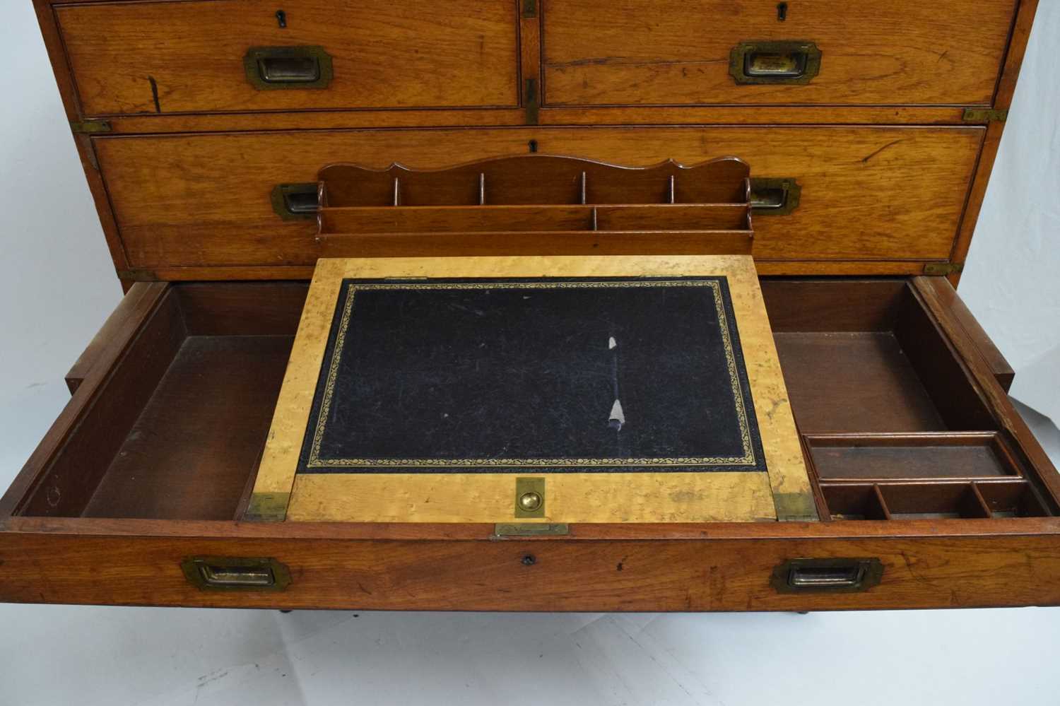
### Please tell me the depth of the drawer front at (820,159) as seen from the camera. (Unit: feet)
5.3 ft.

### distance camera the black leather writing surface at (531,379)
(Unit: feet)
4.8 ft.

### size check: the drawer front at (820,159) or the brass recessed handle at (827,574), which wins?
The drawer front.

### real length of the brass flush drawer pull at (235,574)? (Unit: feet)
0.3 ft.

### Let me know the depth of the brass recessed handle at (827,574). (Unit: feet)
4.5 ft.

